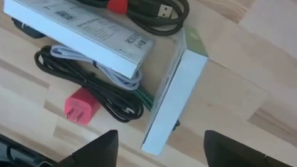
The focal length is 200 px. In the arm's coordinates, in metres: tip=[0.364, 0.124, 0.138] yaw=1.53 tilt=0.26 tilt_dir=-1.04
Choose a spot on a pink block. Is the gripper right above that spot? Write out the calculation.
Pink block: at (80, 109)
Where the gripper would land: (168, 107)
Error right in the picture ≈ -0.113 m
Error up in the picture ≈ -0.059 m
Picture right, in the arm's axes = (cos(yaw), sin(yaw)) = (cos(1.53), sin(1.53)) = (0.041, 0.999)
Picture up, in the arm's axes = (-sin(yaw), cos(yaw)) = (-0.999, 0.041)
Move = error right × picture right + error up × picture up = -0.113 × (0.041, 0.999) + (-0.059) × (-0.999, 0.041) = (0.054, -0.115) m
Goal = tip + move = (0.364, 0.124) + (0.054, -0.115) = (0.418, 0.009) m
Length of the move = √(0.054² + (-0.115)²) = 0.127 m
Lined up (within 0.02 m)? 0.127 ≥ 0.02, so no
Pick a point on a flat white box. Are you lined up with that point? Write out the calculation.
Flat white box: at (80, 31)
Where the gripper would land: (168, 107)
Error right in the picture ≈ -0.077 m
Error up in the picture ≈ 0.040 m
Picture right, in the arm's axes = (cos(yaw), sin(yaw)) = (cos(1.53), sin(1.53)) = (0.041, 0.999)
Picture up, in the arm's axes = (-sin(yaw), cos(yaw)) = (-0.999, 0.041)
Move = error right × picture right + error up × picture up = -0.077 × (0.041, 0.999) + 0.040 × (-0.999, 0.041) = (-0.043, -0.075) m
Goal = tip + move = (0.364, 0.124) + (-0.043, -0.075) = (0.321, 0.049) m
Length of the move = √((-0.043)² + (-0.075)²) = 0.086 m
Lined up (within 0.02 m)? 0.086 ≥ 0.02, so no
